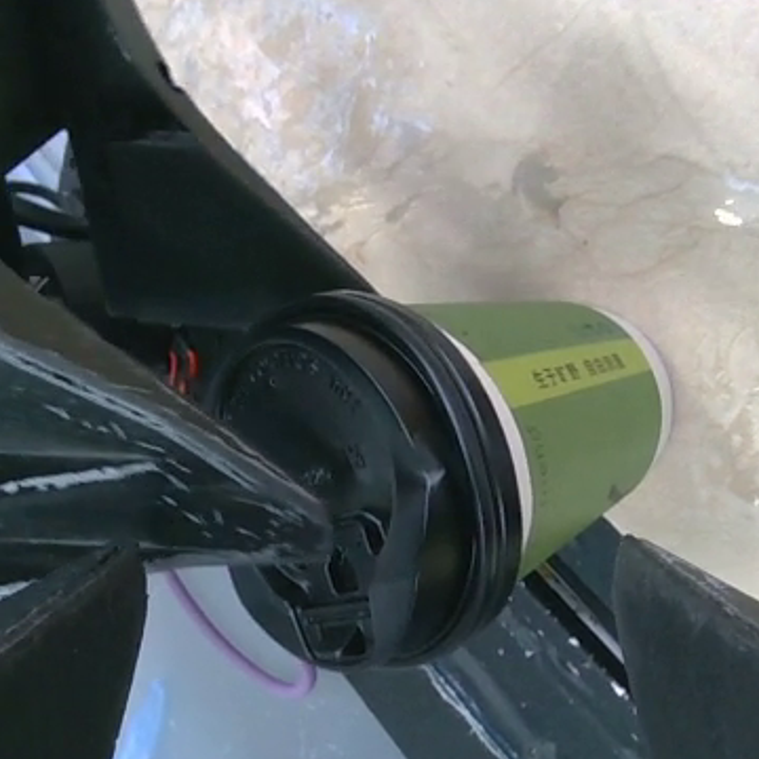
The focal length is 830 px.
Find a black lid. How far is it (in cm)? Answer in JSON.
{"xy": [351, 391], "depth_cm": 16.3}
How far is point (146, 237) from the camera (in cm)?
21.6
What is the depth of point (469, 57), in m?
0.265
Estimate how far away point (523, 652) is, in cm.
30.2
